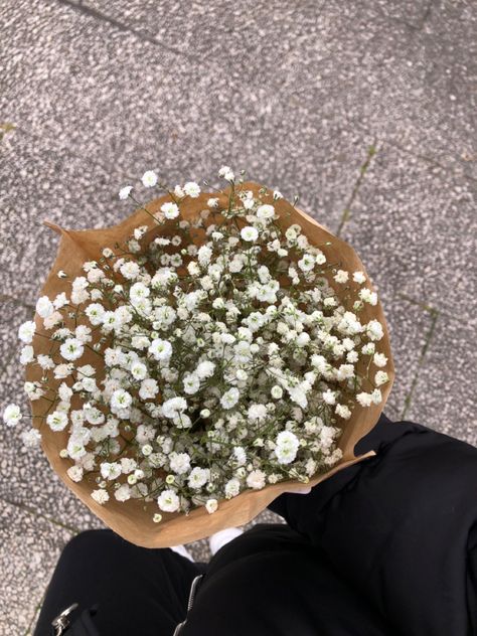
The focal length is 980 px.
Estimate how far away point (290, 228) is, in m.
0.816
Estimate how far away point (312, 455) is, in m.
0.786
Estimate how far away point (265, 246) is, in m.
0.828
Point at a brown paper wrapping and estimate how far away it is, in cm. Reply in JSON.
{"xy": [250, 499], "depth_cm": 75.6}
